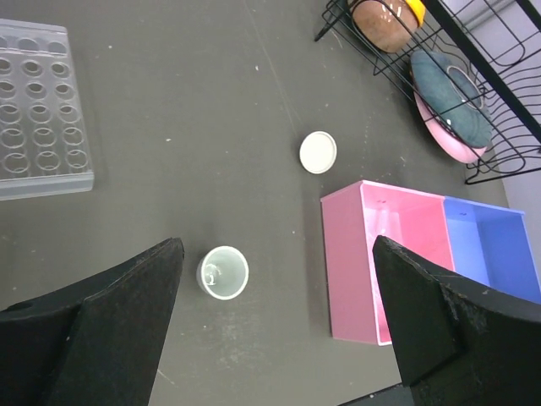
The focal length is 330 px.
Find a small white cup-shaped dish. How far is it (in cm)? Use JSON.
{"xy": [222, 271], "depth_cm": 31.4}
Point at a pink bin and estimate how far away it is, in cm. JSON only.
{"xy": [408, 224], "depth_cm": 46.9}
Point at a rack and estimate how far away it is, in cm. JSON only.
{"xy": [504, 90], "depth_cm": 43.2}
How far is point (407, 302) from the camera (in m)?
0.109
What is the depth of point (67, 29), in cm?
30.7
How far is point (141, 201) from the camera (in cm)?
30.4
